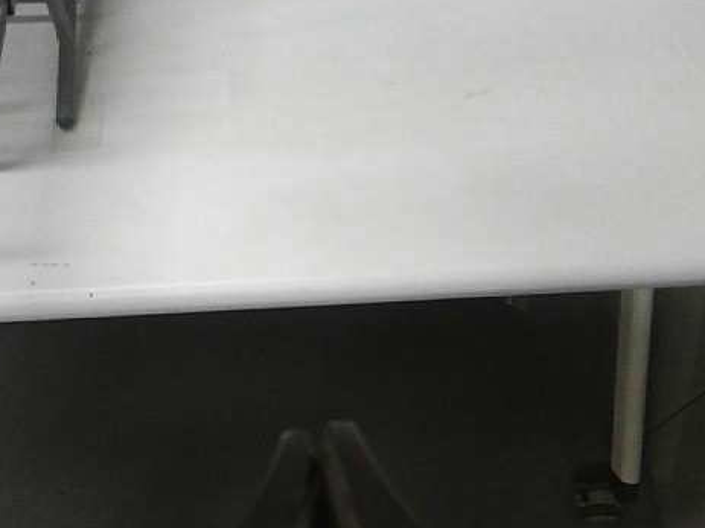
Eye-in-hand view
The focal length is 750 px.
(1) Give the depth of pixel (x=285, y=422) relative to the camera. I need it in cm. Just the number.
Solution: 113.8
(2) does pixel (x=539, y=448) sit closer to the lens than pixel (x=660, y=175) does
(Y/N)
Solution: N
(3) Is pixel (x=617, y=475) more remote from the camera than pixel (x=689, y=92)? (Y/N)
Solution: Y
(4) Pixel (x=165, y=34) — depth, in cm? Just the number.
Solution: 47.6
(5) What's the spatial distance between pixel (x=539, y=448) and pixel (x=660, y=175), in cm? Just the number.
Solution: 76.3
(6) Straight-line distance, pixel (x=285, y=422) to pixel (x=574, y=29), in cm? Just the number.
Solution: 79.8
